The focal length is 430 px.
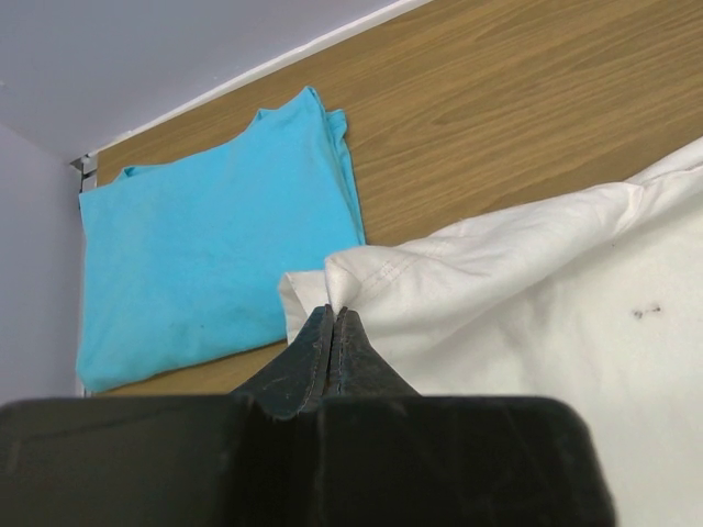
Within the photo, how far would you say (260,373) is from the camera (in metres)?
0.090

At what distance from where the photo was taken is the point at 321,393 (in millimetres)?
78

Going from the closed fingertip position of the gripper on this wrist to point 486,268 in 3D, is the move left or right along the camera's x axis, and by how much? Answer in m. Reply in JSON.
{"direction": "right", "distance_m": 0.072}

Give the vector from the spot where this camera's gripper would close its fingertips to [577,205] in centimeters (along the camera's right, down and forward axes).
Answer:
(12.8, -5.1, 8.5)

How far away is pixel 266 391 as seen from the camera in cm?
7.8

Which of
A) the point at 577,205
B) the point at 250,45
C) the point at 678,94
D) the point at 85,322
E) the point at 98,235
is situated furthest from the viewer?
the point at 250,45

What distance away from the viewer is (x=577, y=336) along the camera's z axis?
0.265 m

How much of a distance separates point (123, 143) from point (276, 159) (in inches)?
8.61

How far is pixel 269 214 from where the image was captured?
1.152 feet

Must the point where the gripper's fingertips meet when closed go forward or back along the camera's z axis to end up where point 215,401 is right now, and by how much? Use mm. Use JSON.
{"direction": "back", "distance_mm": 115}

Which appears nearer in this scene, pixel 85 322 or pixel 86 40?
pixel 85 322

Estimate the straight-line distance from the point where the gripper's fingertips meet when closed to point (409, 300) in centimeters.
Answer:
5.7

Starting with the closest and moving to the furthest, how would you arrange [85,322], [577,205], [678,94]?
[577,205] < [678,94] < [85,322]

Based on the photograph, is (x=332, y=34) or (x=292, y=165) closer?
(x=292, y=165)

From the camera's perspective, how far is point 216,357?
32.9 centimetres

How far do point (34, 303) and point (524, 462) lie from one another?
1.639 feet

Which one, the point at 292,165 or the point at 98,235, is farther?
the point at 98,235

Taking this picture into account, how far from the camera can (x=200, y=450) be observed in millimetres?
31

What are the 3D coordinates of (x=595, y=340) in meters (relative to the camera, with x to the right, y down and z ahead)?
(0.148, 0.043, 0.261)

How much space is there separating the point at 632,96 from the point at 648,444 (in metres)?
0.243

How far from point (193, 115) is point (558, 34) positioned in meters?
0.355

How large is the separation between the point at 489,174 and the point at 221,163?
23.6cm

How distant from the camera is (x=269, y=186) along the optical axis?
1.186 ft

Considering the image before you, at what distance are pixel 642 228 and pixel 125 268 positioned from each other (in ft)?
1.284

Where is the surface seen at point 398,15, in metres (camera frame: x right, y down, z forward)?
(0.043, -0.248, 0.417)

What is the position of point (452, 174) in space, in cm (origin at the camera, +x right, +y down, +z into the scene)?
(7.7, -7.5, 33.7)

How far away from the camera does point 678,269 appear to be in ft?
0.856
